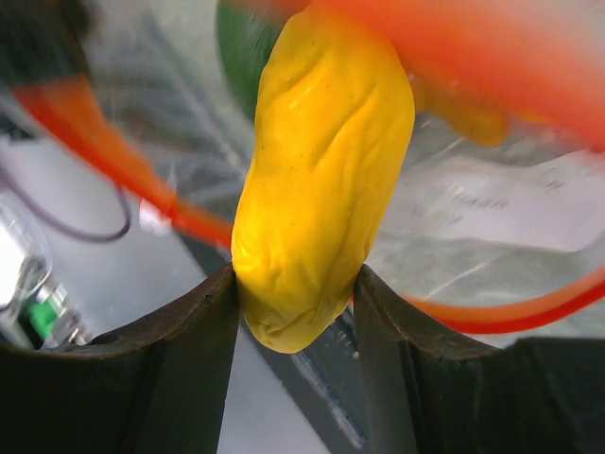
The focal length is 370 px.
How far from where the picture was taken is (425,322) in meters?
0.087

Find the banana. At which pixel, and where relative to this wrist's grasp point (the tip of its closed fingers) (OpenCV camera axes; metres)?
[320, 180], offset (0.008, -0.030, -0.055)

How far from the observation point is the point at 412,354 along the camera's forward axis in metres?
0.063

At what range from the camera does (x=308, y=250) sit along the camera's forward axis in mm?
104

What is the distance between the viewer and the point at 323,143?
0.091m

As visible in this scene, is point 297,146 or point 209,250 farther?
point 209,250

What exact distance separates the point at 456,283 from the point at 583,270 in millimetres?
77

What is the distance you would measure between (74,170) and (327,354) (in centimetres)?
42.2

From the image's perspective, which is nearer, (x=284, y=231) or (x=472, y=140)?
(x=284, y=231)

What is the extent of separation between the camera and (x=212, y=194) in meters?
0.372

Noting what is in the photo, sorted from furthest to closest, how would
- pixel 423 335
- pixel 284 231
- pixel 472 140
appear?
pixel 472 140
pixel 284 231
pixel 423 335

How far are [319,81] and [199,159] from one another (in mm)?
305

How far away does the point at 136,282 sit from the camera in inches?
20.10

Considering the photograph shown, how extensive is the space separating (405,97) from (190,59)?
305 millimetres

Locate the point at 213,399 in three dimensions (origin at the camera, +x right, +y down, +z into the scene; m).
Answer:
(-0.027, 0.048, 0.102)

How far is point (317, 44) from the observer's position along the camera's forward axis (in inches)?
3.28

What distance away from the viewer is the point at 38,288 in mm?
735

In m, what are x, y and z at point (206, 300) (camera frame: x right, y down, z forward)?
(-0.028, 0.020, 0.101)
